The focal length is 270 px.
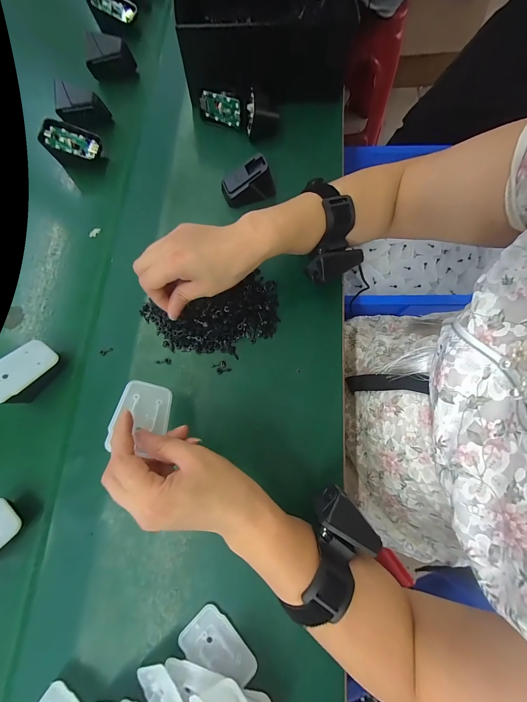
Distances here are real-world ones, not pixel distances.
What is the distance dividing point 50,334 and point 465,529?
454 millimetres

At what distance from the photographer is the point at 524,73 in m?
0.575

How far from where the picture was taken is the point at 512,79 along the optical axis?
59.2cm

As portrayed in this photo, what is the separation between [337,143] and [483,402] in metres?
0.410

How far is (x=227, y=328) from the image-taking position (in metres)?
0.317

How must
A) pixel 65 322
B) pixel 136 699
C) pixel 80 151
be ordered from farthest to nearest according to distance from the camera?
pixel 80 151 > pixel 65 322 > pixel 136 699

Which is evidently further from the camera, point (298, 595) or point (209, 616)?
point (209, 616)

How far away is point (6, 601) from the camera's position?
10.01 inches

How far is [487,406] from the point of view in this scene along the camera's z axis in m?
0.211

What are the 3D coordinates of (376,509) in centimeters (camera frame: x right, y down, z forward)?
(15.8, 22.2, 37.0)

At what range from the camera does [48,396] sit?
30.8cm

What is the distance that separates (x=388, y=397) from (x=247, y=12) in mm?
632

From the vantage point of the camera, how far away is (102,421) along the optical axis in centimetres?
29.7

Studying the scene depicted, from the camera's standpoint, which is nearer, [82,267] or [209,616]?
[209,616]

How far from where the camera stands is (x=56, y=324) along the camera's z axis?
0.326 m

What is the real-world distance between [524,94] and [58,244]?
97.7cm

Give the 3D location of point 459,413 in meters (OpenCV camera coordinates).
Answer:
(0.167, 0.053, 0.227)

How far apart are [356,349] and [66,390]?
0.407 metres

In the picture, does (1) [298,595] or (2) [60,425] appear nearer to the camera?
(1) [298,595]

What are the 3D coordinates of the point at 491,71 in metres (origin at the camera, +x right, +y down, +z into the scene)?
(0.499, -0.614, 0.601)

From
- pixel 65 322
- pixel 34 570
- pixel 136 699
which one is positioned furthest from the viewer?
pixel 65 322

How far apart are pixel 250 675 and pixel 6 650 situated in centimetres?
22.8

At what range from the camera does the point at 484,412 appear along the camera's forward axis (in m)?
0.212
